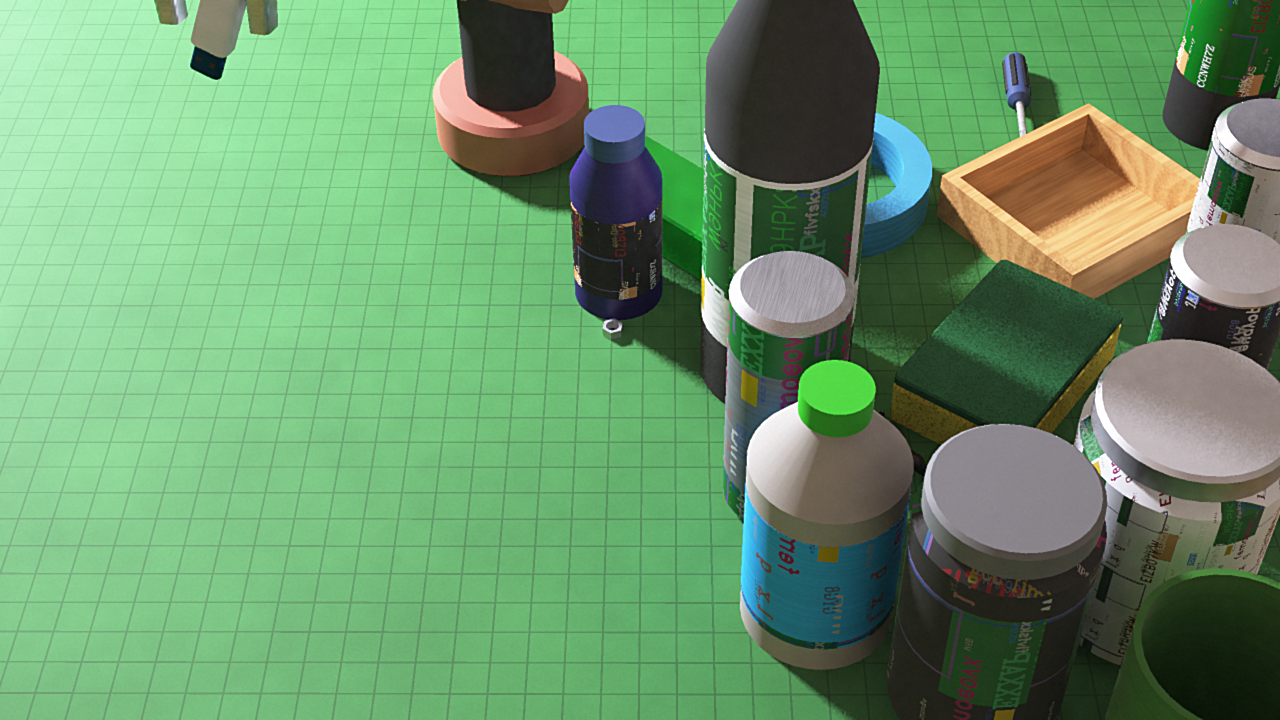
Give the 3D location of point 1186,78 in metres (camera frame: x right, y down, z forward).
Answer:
(0.311, -0.160, 1.009)

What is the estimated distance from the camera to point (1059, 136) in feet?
3.29

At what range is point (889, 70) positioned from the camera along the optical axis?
108.5 cm

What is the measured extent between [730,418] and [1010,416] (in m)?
0.14

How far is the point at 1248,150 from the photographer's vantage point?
32.01 inches

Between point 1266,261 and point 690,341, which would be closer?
point 1266,261

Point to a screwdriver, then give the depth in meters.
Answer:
(1017,86), 1.049 meters

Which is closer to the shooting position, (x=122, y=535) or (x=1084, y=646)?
(x=1084, y=646)

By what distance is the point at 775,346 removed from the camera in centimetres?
74.0

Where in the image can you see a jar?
(996, 577)

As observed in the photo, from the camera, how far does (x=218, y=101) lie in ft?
3.51

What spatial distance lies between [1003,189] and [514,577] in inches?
14.86

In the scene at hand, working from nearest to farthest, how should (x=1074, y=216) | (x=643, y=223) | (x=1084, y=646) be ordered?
(x=1084, y=646) → (x=643, y=223) → (x=1074, y=216)

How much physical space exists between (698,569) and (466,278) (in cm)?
23.3

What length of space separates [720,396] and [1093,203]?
25.9 centimetres

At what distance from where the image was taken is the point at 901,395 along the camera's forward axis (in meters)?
0.86

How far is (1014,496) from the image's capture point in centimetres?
66.3

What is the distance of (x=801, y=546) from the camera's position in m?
0.72

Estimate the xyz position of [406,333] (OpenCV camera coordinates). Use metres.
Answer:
(-0.122, -0.014, 0.925)
